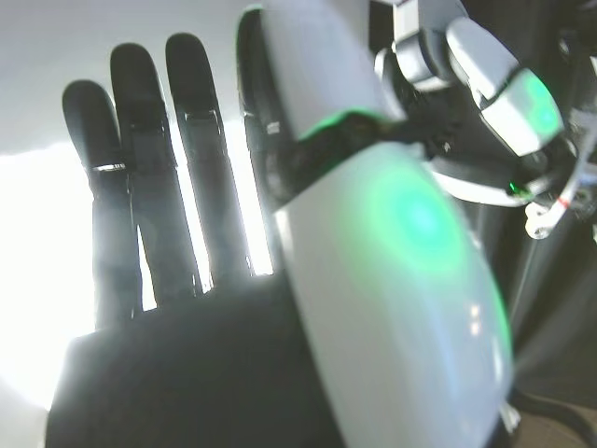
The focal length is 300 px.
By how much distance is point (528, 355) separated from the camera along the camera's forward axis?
0.502m

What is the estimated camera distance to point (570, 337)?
0.466 m

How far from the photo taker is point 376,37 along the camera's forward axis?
0.428 m

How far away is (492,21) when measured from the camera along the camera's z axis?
427 millimetres

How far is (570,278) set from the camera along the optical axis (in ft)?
1.495

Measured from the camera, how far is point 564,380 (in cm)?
48.6

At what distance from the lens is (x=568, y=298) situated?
0.460 meters

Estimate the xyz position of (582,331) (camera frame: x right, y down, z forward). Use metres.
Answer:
(0.460, 0.149, 0.455)

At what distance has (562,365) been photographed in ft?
1.579

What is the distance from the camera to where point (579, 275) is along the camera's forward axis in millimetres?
446

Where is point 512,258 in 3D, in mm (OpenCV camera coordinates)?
(372, 31, 507)
